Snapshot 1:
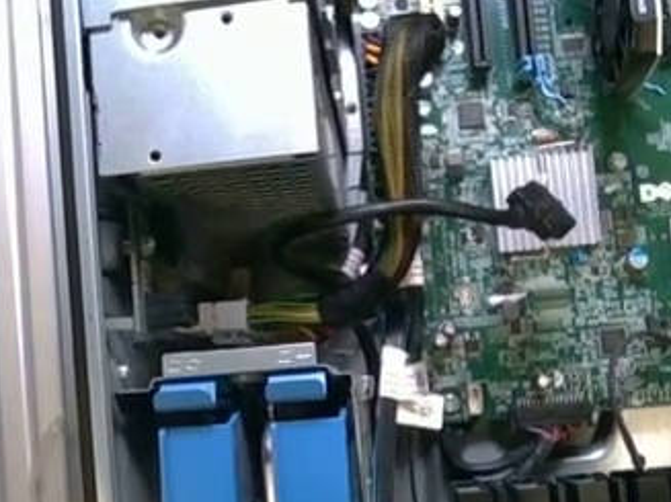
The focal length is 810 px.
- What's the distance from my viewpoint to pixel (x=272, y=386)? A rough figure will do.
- 22 centimetres
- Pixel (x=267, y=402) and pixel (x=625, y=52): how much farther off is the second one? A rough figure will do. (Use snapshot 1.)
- 8 centimetres
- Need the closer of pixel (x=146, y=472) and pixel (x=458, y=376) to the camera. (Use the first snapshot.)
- pixel (x=146, y=472)
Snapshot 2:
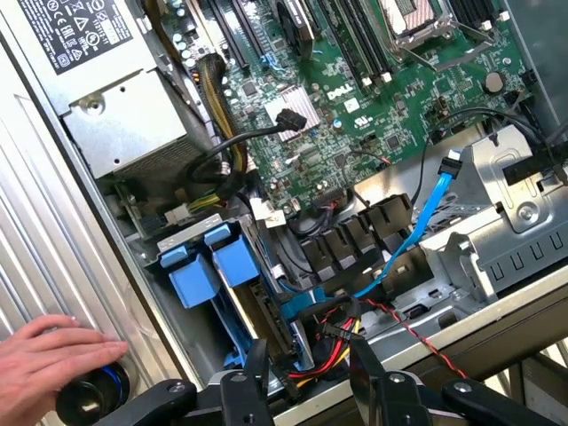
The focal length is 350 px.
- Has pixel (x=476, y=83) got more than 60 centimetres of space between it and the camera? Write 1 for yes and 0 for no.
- 0
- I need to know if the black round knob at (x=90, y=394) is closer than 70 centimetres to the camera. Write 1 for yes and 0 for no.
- 1
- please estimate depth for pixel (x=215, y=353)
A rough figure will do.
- 27 centimetres
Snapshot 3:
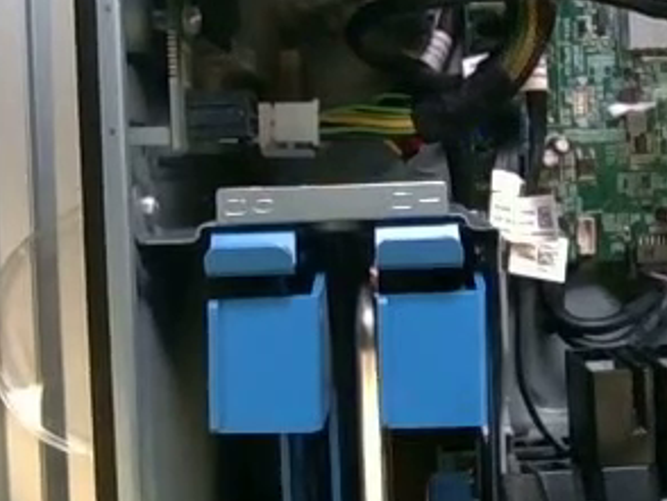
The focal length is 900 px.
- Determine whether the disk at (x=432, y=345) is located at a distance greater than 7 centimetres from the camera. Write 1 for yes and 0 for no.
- 1
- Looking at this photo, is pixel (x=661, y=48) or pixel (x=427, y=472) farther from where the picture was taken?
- pixel (x=661, y=48)
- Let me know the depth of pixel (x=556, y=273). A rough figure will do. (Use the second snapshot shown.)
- 23 centimetres
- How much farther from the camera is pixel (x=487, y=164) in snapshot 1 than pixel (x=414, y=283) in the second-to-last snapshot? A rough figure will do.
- 8 centimetres
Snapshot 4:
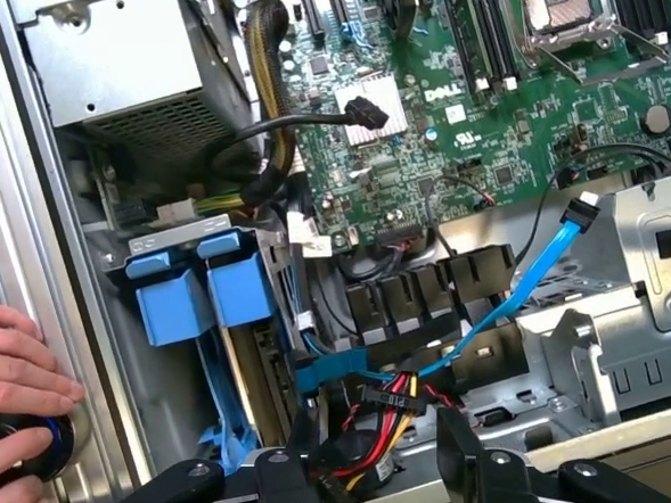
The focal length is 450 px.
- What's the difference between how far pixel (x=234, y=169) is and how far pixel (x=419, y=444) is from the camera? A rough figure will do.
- 7 centimetres
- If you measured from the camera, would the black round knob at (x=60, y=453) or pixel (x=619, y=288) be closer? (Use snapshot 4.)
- pixel (x=619, y=288)
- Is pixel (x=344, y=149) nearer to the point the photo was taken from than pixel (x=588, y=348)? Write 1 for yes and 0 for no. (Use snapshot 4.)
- 0
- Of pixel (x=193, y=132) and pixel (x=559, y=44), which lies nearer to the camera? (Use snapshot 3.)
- pixel (x=193, y=132)
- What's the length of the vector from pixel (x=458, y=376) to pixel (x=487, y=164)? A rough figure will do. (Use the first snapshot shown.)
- 10 centimetres
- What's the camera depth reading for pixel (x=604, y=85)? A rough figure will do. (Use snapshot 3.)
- 30 centimetres
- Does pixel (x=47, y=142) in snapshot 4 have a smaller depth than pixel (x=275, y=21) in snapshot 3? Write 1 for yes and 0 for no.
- 1
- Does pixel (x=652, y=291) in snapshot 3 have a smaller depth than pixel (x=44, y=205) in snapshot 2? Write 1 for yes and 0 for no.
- 1
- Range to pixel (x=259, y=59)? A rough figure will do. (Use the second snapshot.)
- 36 centimetres
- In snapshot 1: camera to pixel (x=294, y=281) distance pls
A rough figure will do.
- 37 centimetres
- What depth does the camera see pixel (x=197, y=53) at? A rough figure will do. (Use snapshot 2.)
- 36 centimetres
